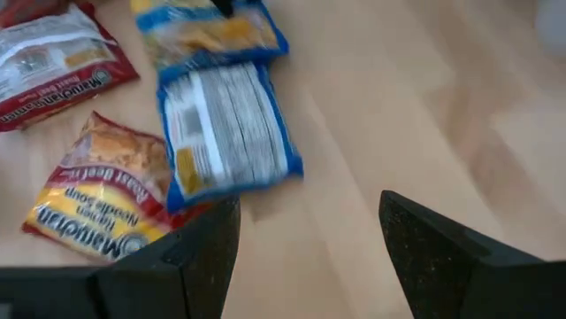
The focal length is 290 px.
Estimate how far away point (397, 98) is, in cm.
27.6
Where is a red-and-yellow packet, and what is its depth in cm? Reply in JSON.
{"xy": [102, 197], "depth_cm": 22.4}
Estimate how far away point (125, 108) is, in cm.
29.3
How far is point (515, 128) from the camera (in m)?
0.26
